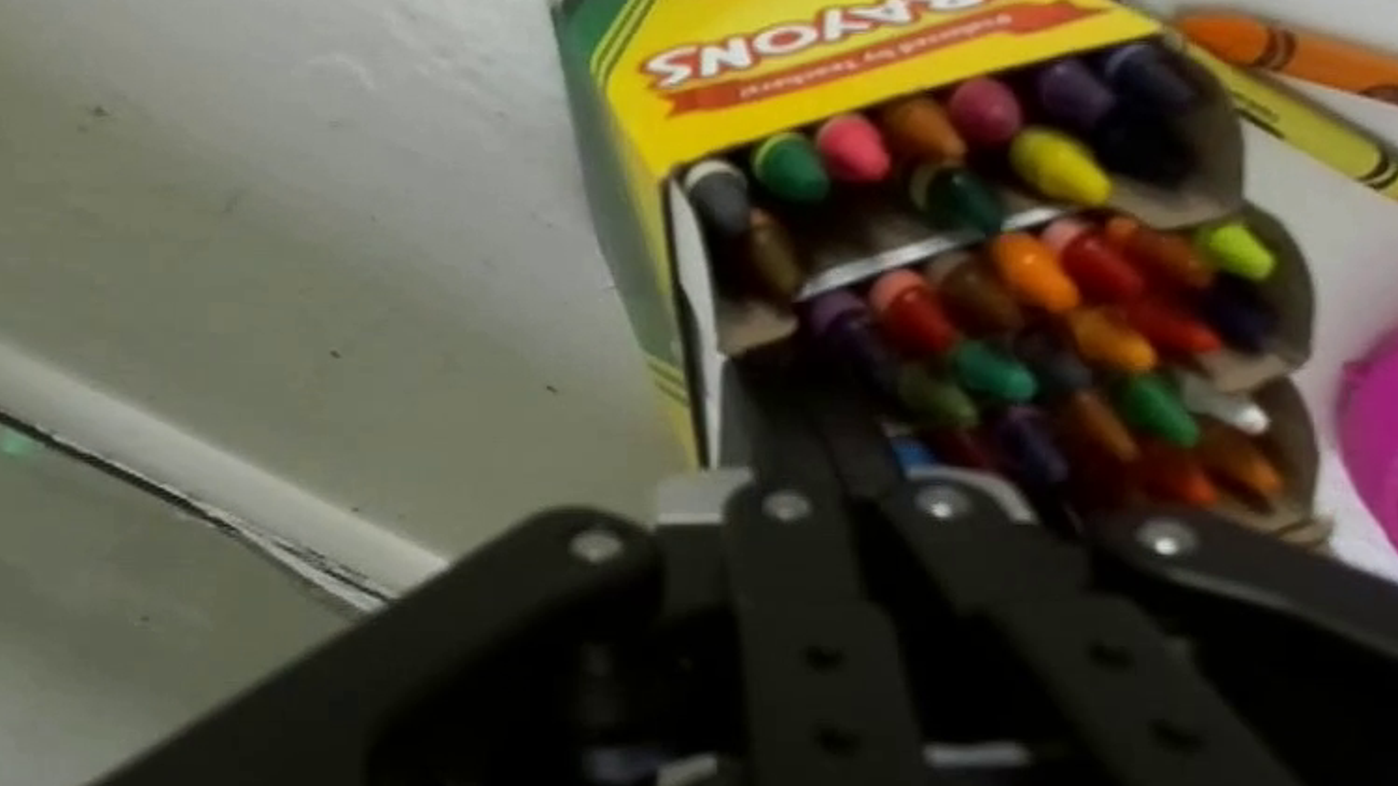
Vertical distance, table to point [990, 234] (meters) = 0.11
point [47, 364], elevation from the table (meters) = 0.00
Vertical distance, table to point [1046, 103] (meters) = 0.10
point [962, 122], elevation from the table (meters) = 0.10
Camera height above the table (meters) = 0.25
